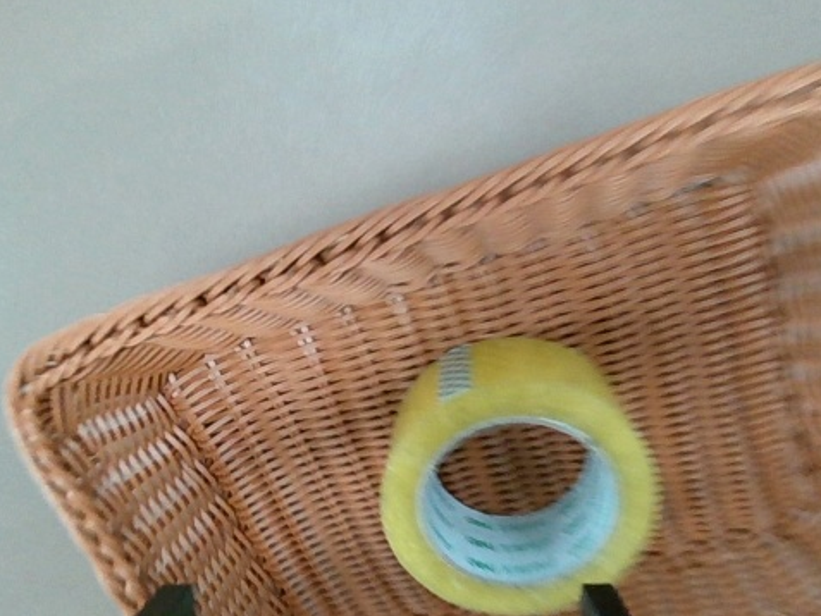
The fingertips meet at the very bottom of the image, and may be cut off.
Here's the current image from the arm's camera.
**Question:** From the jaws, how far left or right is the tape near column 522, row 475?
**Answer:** Right 5.4 centimeters

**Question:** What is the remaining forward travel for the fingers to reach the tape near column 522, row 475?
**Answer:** 15.9 centimeters

